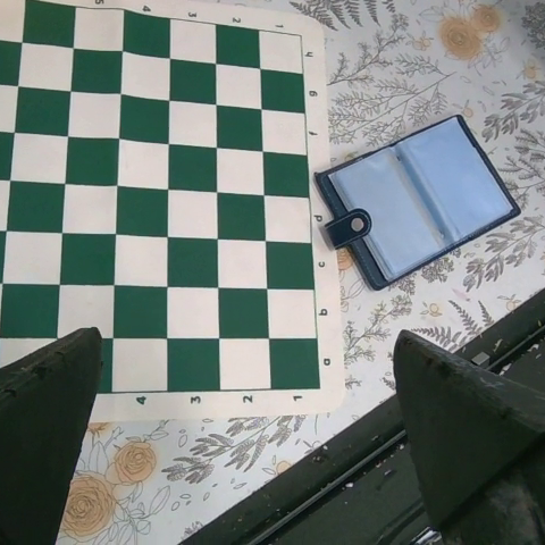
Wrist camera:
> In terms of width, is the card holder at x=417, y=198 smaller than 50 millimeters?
no
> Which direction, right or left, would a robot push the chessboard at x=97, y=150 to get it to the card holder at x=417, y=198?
right
